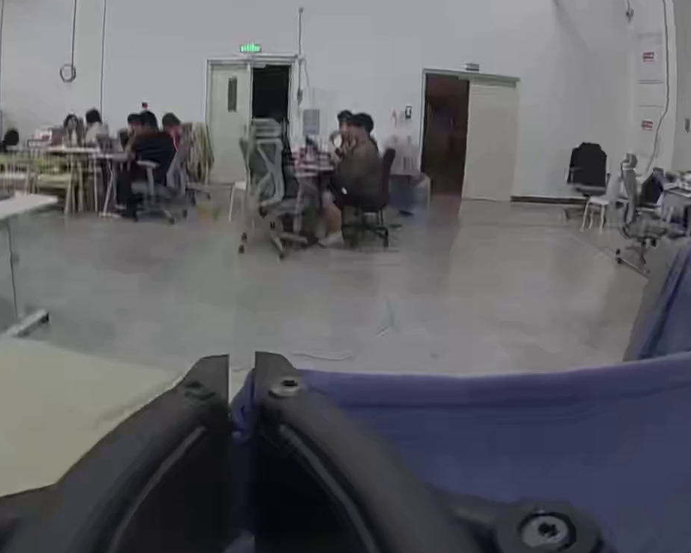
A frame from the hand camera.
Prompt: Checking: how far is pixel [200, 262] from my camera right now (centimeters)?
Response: 344.5 centimeters

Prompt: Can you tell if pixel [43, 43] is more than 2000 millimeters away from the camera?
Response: Yes

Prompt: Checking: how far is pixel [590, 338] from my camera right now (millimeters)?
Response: 2738 millimeters

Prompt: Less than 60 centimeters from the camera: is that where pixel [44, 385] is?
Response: No

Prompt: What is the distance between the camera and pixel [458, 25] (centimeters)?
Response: 607.0 centimeters

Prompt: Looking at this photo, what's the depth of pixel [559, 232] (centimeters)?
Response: 547.1 centimeters

